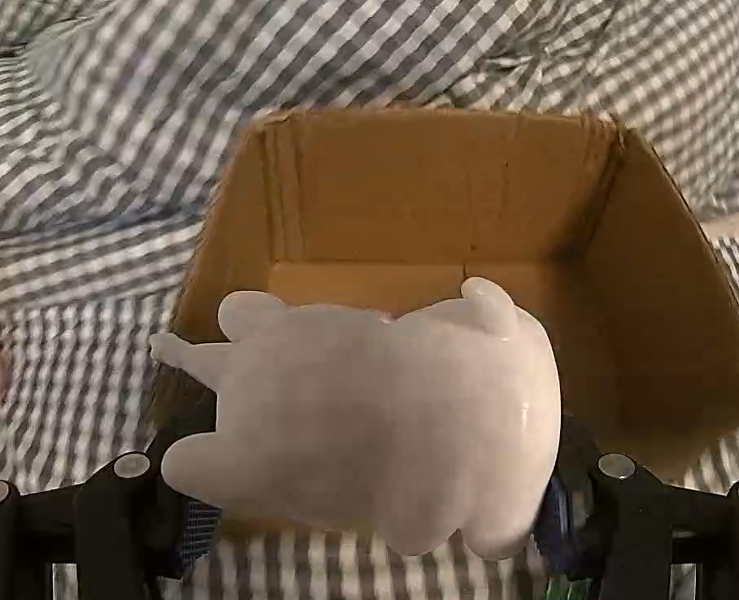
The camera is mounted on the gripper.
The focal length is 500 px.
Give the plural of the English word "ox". Oxen
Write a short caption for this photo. Gripper holding a pale toy over a box
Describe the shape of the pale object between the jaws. Plump and rounded, with stubby limbs
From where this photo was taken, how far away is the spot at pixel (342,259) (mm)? 391 mm.
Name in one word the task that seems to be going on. Placing
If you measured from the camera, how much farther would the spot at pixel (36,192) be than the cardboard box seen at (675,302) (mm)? 39 mm.
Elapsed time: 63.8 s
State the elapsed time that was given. The elapsed time is 63.8 seconds.
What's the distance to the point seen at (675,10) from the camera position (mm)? 319 mm.
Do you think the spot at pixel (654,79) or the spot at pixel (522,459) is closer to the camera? The spot at pixel (522,459).
